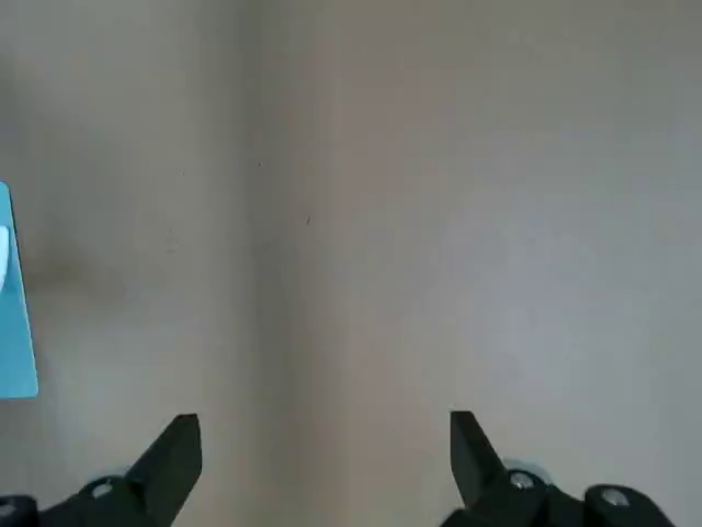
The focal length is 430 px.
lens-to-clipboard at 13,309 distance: 58.6 cm
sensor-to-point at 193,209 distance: 58.2 cm
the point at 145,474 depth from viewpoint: 10.7 cm
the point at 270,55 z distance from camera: 55.4 cm
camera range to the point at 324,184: 58.3 cm
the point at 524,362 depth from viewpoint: 63.1 cm
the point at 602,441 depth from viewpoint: 65.1 cm
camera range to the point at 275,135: 57.1 cm
